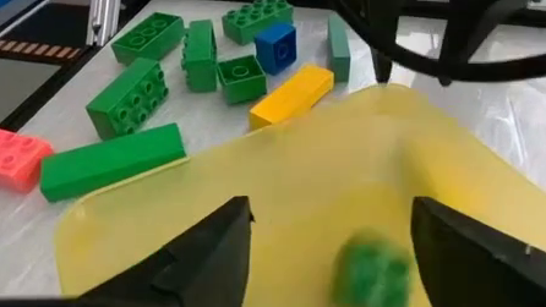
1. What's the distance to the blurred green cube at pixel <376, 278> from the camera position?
Approximately 18.2 centimeters.
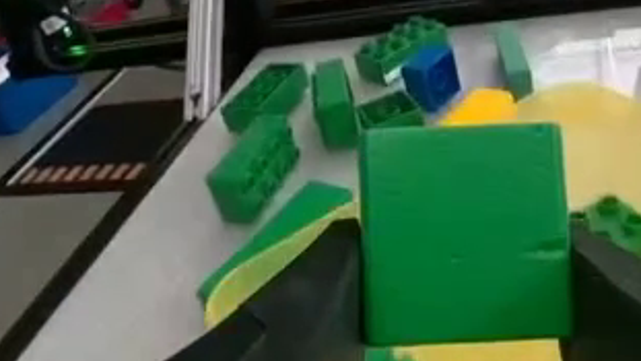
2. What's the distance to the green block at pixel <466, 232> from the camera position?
Approximately 9.3 centimeters.
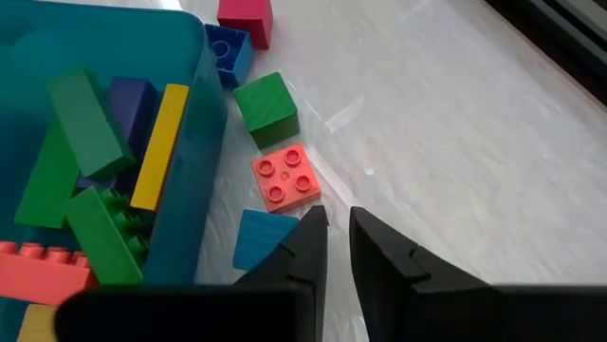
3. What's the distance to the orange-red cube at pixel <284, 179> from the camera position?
Approximately 17.9 centimeters.
